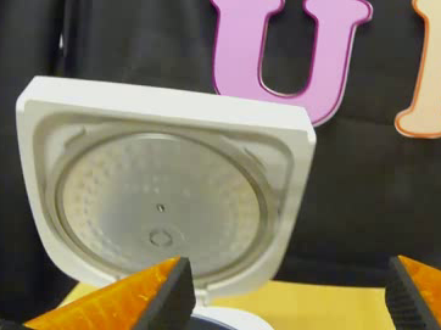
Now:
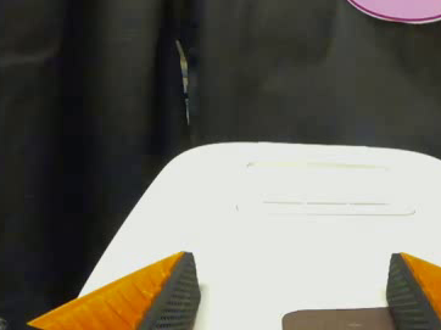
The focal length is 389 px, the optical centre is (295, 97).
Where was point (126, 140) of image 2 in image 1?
[11, 228]
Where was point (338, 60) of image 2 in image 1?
hidden
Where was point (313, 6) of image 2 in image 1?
hidden
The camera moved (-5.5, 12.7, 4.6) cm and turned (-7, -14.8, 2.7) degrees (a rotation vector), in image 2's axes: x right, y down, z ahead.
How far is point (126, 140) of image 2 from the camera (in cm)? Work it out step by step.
Same point in image 1: (11, 228)
Lens distortion: too large to triangulate
Depth by eye ≈ 64.6 cm
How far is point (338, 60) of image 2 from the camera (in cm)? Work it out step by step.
Same point in image 1: hidden, so can't triangulate
Depth by eye ≈ 70.8 cm
